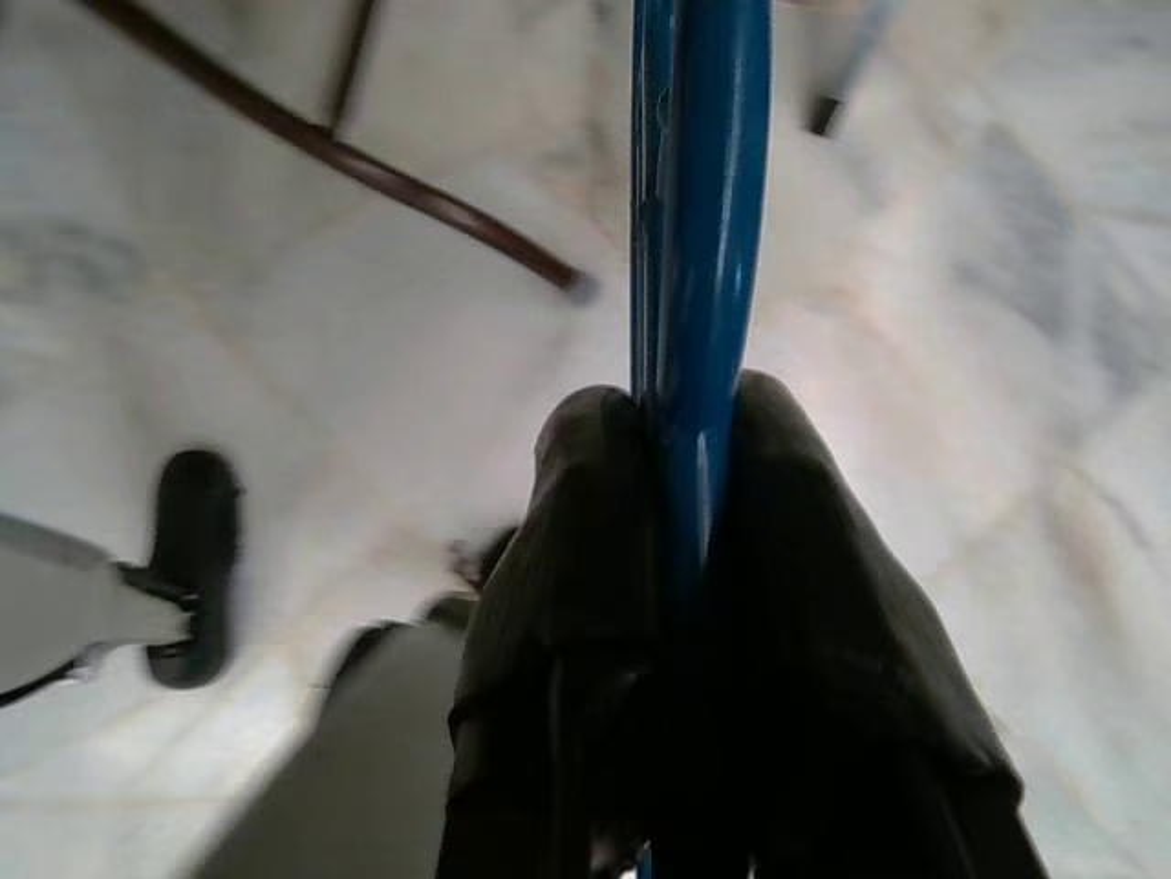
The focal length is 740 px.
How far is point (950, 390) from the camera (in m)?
0.63
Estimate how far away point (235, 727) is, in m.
0.61
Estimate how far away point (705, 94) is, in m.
0.06
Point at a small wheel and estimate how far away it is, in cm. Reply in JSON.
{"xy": [196, 502], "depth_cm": 58.6}
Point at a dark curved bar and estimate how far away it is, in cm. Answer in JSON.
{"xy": [379, 174], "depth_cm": 49.9}
